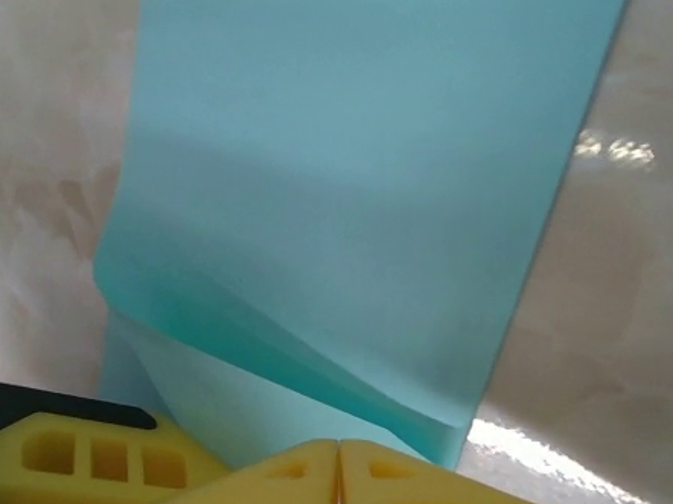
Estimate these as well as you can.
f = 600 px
The paper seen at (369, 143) lies roughly 5.5 centimetres from the fingertips.
